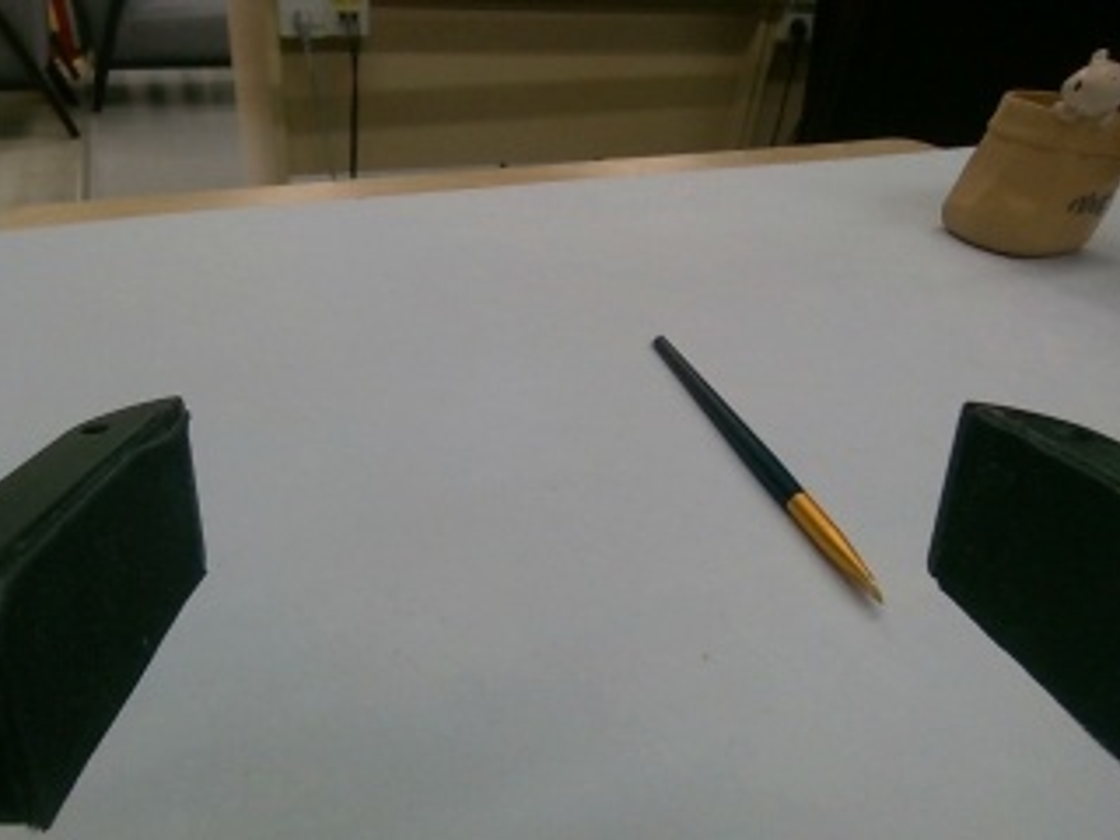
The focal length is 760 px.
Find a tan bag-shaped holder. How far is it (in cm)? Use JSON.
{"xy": [1044, 166], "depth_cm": 40.8}
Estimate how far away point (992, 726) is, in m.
0.176
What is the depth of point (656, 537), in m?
0.224
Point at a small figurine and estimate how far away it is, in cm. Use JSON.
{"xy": [1097, 89], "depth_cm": 37.9}
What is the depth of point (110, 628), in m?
0.074
